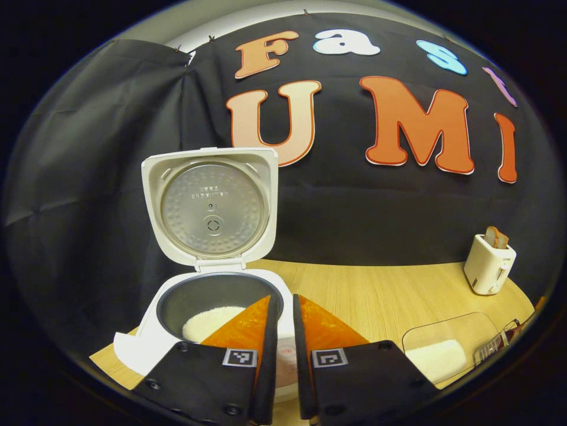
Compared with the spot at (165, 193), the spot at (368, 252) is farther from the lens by 11 inches.
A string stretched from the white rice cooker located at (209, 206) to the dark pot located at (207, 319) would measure 10 inches.
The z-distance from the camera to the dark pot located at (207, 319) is 12 inches.
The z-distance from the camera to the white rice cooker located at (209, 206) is 13 inches.
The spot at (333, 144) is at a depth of 20 inches.
